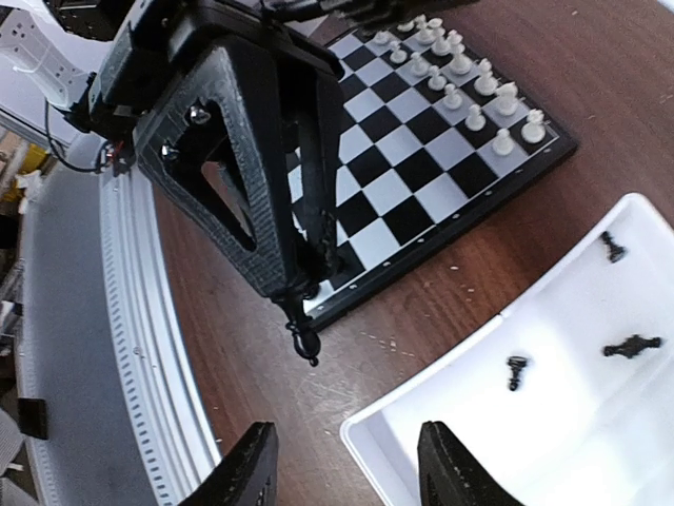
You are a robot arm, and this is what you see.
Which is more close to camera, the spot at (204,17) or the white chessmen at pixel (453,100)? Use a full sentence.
Of the white chessmen at pixel (453,100) and the spot at (204,17), the one nearer the lens is the spot at (204,17).

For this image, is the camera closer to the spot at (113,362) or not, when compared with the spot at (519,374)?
No.

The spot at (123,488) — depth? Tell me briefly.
The depth of the spot at (123,488) is 328 millimetres.

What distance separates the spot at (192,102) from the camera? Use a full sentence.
Looking through the camera, the spot at (192,102) is about 101 millimetres away.

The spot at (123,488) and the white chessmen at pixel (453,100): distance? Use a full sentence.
In the real scene, the spot at (123,488) and the white chessmen at pixel (453,100) are separated by 578 millimetres, point to point.

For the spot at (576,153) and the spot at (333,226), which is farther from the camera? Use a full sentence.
Out of the spot at (576,153) and the spot at (333,226), the one further from the camera is the spot at (576,153).

